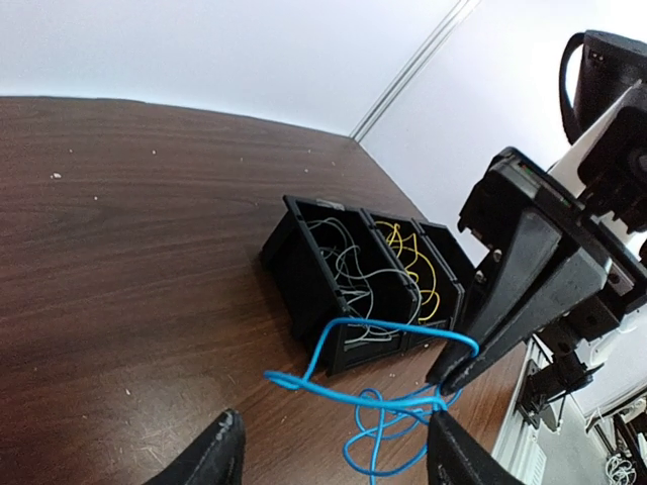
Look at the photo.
What's the camera's distance to pixel (478, 273)?
(a) 16 cm (b) 67 cm (c) 33 cm (d) 8 cm
a
Given pixel (238, 376) and pixel (458, 402), return the one closer to the camera.
(a) pixel (238, 376) (b) pixel (458, 402)
a
By how much does the camera's distance to pixel (454, 232) exceed its distance to pixel (125, 180)?
(a) 49 cm (b) 22 cm (c) 33 cm
a
